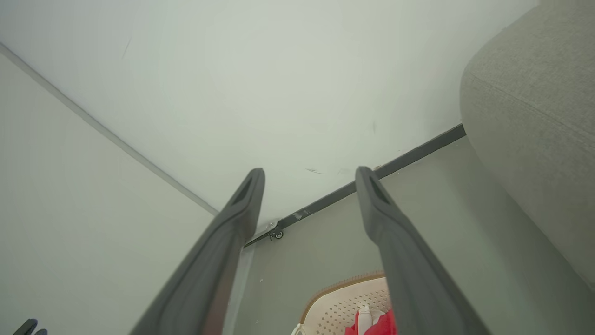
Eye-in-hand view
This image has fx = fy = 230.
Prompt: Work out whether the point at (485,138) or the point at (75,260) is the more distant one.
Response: the point at (75,260)

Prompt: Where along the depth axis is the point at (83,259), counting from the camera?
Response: 619 mm

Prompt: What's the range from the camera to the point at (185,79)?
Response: 706 mm

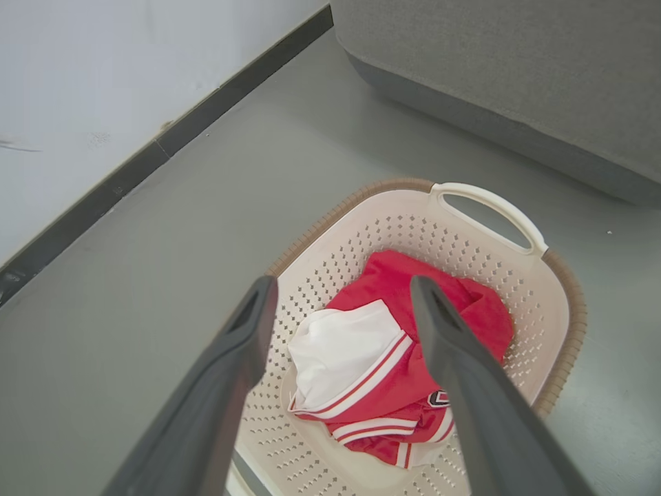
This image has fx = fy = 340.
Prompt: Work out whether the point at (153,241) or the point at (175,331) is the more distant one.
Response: the point at (153,241)

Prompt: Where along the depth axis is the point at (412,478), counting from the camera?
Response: 337 mm

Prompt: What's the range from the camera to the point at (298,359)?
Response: 401 mm

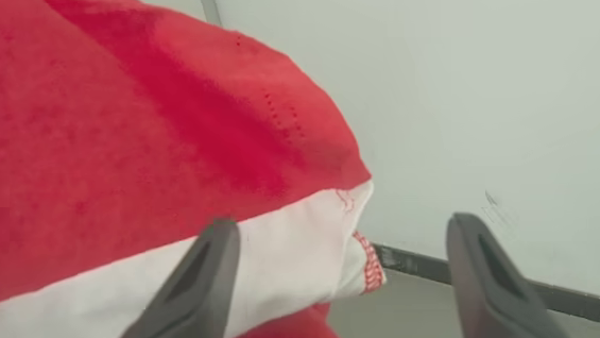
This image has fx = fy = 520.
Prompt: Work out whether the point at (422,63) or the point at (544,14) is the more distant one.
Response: the point at (422,63)

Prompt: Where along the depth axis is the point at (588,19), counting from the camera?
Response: 615 mm

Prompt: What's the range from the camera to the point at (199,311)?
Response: 86 mm

